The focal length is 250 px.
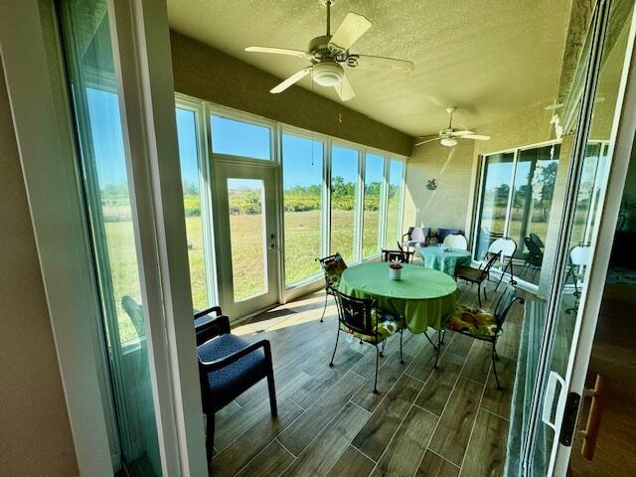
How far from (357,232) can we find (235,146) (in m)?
3.12

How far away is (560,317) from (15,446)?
6.81ft

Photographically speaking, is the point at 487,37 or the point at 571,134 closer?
the point at 487,37

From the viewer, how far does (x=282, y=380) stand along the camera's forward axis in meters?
2.24

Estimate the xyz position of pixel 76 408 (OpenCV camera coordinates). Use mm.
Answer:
(-909, 640, 958)

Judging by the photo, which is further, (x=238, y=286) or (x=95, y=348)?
(x=238, y=286)

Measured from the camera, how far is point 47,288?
2.83 feet

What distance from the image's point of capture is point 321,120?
3.89 meters

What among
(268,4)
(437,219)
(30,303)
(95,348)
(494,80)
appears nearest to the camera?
(30,303)

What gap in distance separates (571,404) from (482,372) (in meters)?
2.02

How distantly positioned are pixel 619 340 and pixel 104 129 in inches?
162

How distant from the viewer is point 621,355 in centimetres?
217

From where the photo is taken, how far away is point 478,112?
4555mm

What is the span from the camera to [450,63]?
9.12 feet

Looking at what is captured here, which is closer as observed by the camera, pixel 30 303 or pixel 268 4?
pixel 30 303

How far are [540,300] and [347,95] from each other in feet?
13.4

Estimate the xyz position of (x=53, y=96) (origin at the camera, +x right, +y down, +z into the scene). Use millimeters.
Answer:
(-942, -504, 907)

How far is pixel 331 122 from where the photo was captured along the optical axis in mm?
4082

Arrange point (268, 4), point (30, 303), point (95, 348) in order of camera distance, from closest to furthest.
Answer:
point (30, 303)
point (95, 348)
point (268, 4)

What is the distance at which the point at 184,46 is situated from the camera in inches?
92.7

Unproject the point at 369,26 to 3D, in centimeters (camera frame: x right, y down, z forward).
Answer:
(31, -129, 155)

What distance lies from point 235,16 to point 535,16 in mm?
2412

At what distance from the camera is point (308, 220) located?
13.7 ft
